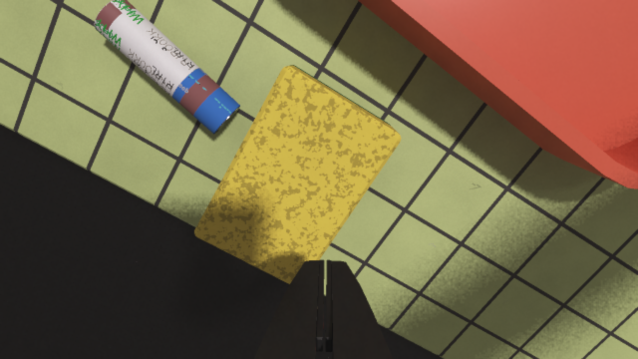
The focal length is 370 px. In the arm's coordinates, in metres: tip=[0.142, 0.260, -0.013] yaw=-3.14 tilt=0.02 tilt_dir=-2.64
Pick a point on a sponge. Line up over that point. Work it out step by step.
Sponge: at (296, 176)
Where the gripper would land: (324, 208)
Gap right in the picture: about -0.012 m
Gap up in the picture: about 0.015 m
Picture right, in the arm's axes = (cos(yaw), sin(yaw)) = (cos(-3.14), sin(-3.14)) = (-1.000, -0.002)
Picture up, in the arm's axes = (-sin(yaw), cos(yaw)) = (0.002, -1.000)
Move = gap right * picture right + gap up * picture up = -0.012 * (-1.000, -0.002) + 0.015 * (0.002, -1.000) = (0.012, -0.015) m
New position = tip + move = (0.142, 0.260) + (0.012, -0.015) = (0.154, 0.245) m
Distance to move = sqrt(0.012^2 + (-0.015)^2) = 0.019 m
Lined up before moving (within 0.02 m)? 0.019 < 0.02, so yes
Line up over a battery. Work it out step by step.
Battery: at (165, 64)
Where the gripper would land: (324, 208)
Gap right in the picture: about -0.068 m
Gap up in the picture: about 0.060 m
Picture right, in the arm's axes = (cos(yaw), sin(yaw)) = (cos(-3.14), sin(-3.14)) = (-1.000, -0.002)
Picture up, in the arm's axes = (-sin(yaw), cos(yaw)) = (0.002, -1.000)
Move = gap right * picture right + gap up * picture up = -0.068 * (-1.000, -0.002) + 0.060 * (0.002, -1.000) = (0.068, -0.060) m
New position = tip + move = (0.142, 0.260) + (0.068, -0.060) = (0.210, 0.200) m
Distance to move = sqrt(0.068^2 + (-0.060)^2) = 0.091 m
Lined up before moving (within 0.02 m)? 0.091 >= 0.02, so no
